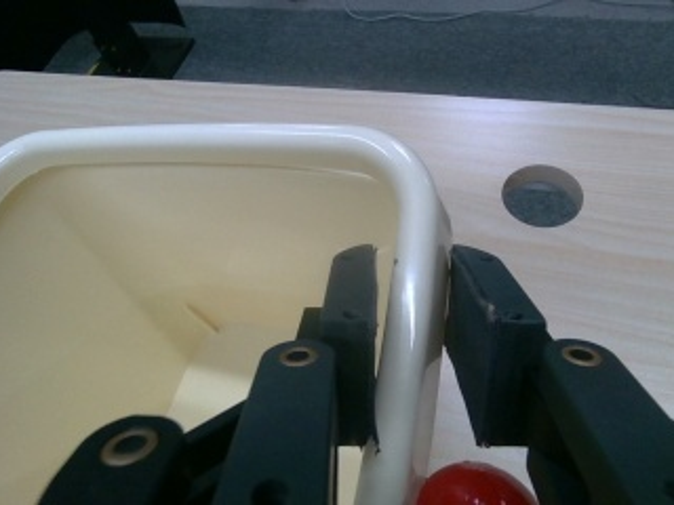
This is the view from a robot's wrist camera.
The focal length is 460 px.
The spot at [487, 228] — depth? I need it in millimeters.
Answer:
280 millimeters.
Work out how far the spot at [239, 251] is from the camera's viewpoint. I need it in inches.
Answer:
7.5 inches.
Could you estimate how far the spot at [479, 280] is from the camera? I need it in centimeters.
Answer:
8.1 centimeters.
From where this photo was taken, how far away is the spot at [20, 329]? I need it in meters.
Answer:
0.171 meters.
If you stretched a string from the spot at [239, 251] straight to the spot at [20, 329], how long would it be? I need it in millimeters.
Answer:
81 millimeters.
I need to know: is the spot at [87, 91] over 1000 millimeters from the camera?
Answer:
No.
